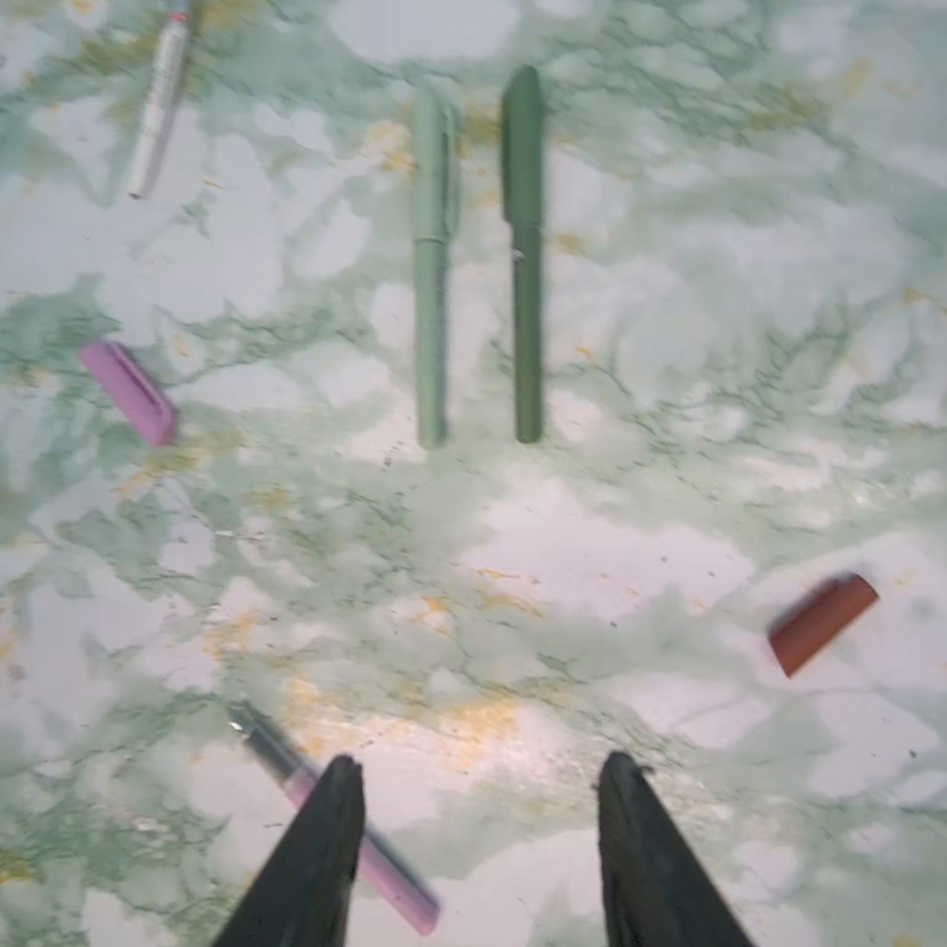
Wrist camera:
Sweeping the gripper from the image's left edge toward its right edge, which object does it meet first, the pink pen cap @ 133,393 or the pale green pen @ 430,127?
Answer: The pink pen cap
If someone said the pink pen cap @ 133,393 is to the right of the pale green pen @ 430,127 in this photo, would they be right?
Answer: No
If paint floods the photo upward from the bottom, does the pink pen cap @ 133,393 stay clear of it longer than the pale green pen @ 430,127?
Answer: No
